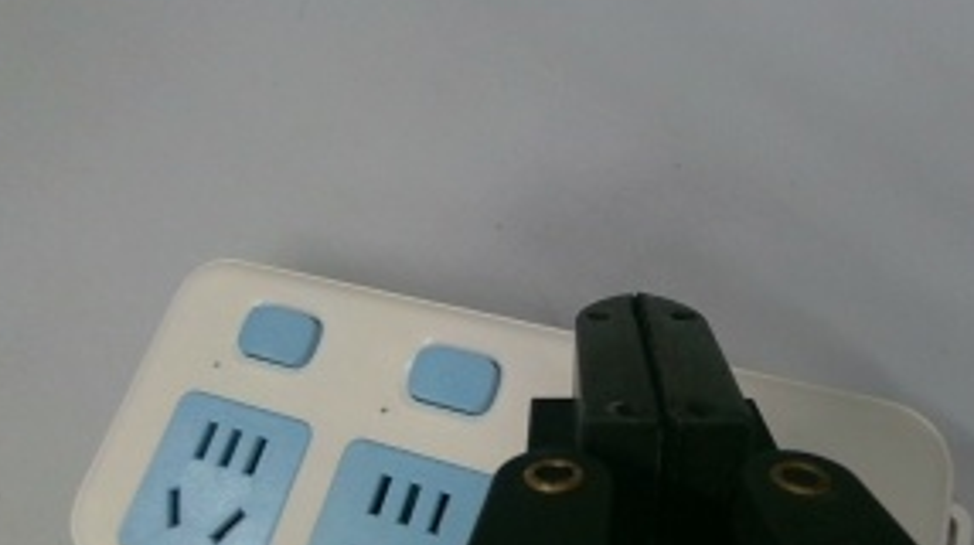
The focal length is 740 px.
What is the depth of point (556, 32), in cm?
21.5
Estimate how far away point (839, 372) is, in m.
0.162
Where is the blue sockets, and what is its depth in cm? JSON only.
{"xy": [212, 488], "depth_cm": 15.0}
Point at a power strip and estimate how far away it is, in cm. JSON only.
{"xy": [349, 454], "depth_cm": 14.6}
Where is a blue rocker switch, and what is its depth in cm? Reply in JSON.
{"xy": [451, 379], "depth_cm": 14.8}
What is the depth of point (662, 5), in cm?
21.0
